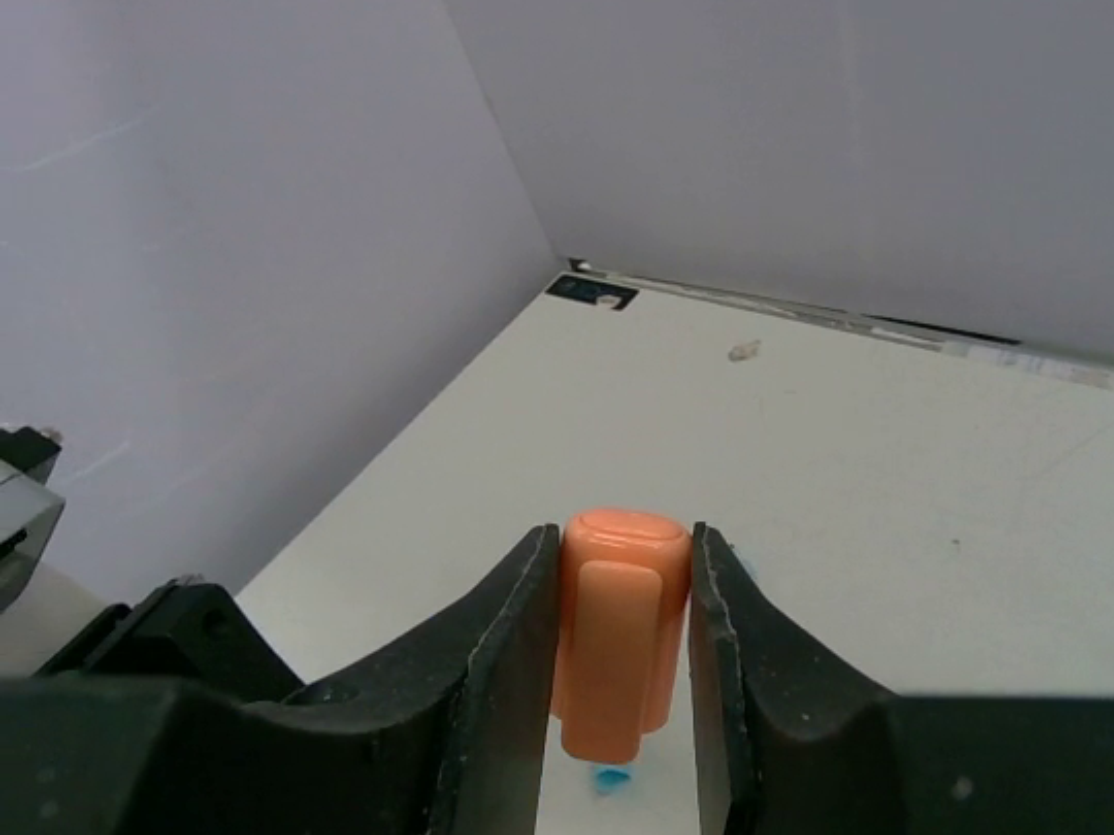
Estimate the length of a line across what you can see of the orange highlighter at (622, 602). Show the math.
Real span: about 4.8 cm
Edges: (612, 763), (629, 512)
Span in pixels = sqrt((629 - 612)^2 + (763 - 512)^2) = 252 px
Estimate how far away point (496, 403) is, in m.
0.761
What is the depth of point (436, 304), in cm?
81.6
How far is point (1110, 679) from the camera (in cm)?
44.7
